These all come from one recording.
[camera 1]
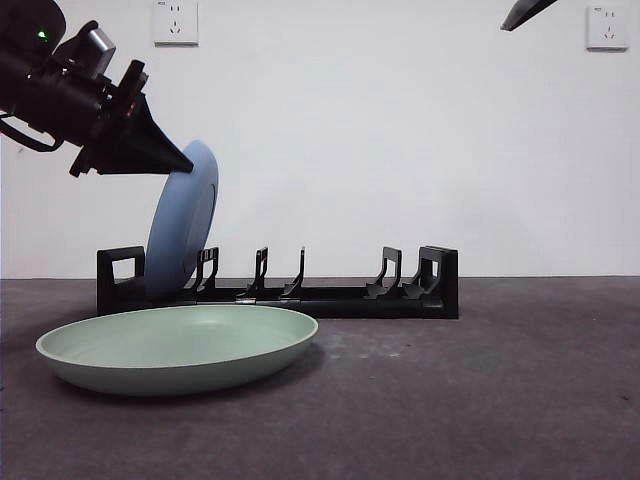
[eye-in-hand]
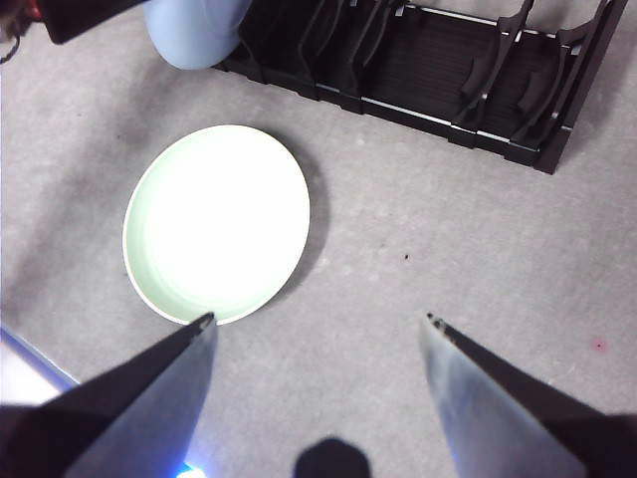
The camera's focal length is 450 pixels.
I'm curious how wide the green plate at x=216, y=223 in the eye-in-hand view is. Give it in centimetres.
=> 19.2 centimeters
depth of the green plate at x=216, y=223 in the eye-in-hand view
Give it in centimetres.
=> 45.7 centimeters
